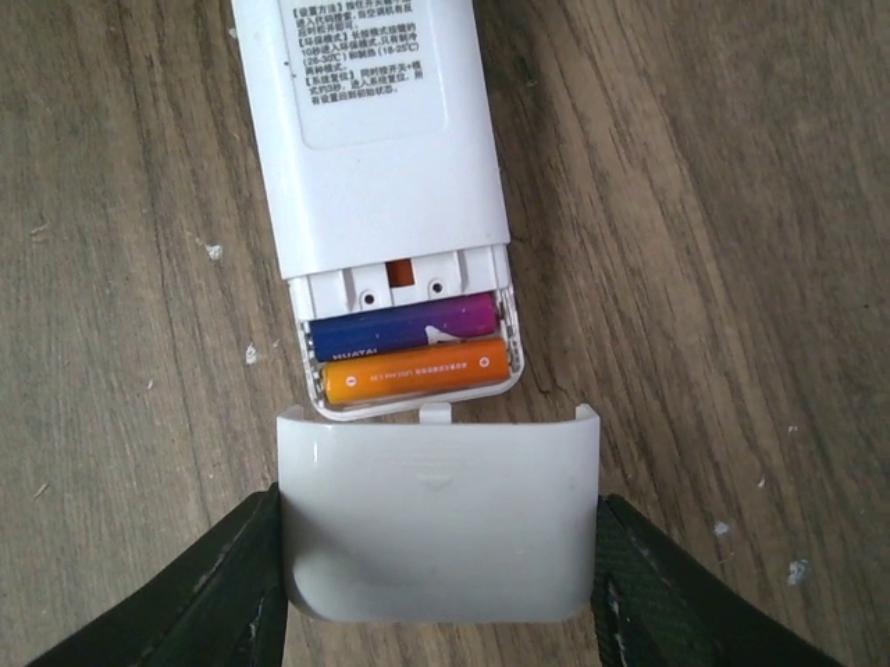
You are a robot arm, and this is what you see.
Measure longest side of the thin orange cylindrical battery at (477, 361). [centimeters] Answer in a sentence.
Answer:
It's 4.1 cm long.
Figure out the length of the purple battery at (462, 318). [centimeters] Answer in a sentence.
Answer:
It measures roughly 4.2 cm.
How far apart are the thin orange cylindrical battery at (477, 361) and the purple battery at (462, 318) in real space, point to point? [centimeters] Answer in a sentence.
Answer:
That's roughly 1.0 cm.
